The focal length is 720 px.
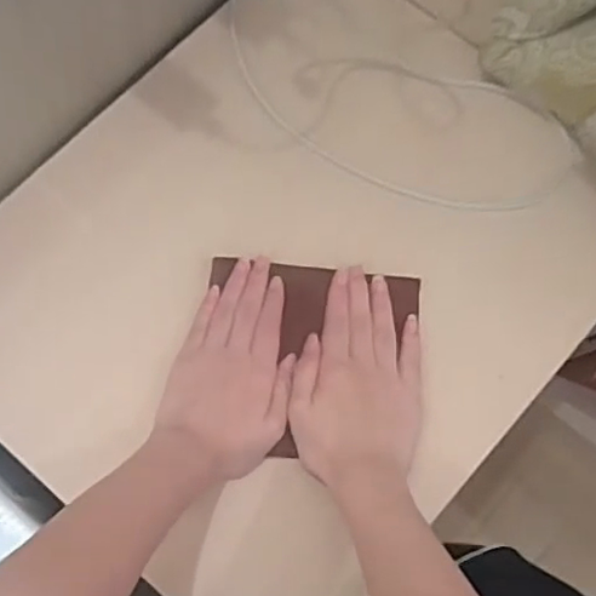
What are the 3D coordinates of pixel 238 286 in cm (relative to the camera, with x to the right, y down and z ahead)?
(-4.5, -0.5, 52.9)

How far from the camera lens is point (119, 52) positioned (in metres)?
0.59

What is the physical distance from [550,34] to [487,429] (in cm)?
29.8

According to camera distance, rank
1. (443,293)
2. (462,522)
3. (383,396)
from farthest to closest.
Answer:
1. (462,522)
2. (443,293)
3. (383,396)

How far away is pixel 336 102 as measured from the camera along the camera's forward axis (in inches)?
24.63

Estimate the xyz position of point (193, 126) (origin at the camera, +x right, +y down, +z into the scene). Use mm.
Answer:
(-88, -133, 610)

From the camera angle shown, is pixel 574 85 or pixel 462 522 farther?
pixel 462 522

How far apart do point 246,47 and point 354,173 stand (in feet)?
0.46

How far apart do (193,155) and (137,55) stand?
90 mm

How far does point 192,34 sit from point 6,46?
0.634 ft

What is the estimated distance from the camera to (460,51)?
64.8cm

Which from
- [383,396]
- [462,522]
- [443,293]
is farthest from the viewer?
[462,522]

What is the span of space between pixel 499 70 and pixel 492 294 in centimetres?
18.0

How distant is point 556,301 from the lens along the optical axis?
572mm

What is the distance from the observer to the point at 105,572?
0.32 meters

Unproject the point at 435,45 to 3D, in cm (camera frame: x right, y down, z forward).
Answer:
(10.6, -19.6, 64.6)

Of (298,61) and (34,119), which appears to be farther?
(298,61)

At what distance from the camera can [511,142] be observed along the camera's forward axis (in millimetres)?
618

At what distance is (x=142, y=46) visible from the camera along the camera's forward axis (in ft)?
1.99

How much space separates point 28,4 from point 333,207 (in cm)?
25.9

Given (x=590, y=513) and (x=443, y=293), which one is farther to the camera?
(x=590, y=513)

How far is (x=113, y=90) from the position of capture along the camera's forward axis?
60.2 cm

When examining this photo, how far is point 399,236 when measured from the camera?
1.953 feet
